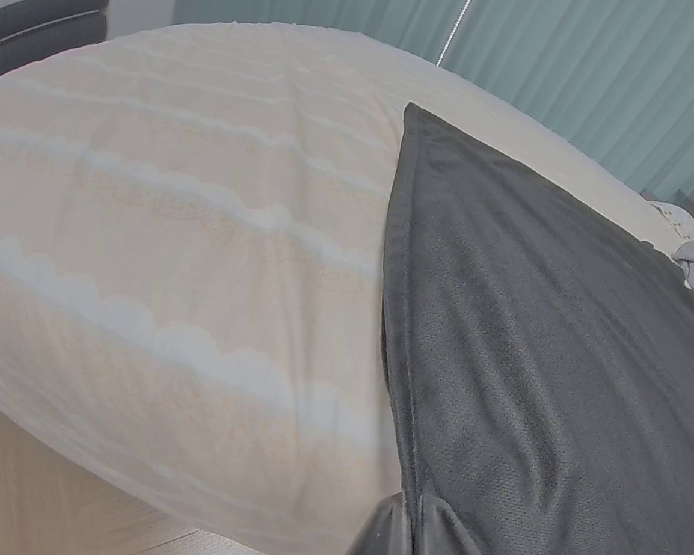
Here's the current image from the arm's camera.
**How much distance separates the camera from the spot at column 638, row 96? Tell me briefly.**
Roughly 1052 mm from the viewpoint.

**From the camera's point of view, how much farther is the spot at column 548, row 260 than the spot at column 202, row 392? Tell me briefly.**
I'd say 107 mm.

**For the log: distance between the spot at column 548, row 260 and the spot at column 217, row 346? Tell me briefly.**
It comes to 232 mm.

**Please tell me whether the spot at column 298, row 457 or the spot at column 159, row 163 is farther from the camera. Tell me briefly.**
The spot at column 159, row 163.

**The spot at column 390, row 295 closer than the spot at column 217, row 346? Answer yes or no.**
No

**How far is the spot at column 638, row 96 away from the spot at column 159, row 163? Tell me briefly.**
Just about 1949 mm.

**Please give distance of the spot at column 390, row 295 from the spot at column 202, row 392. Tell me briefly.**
88 mm or so.

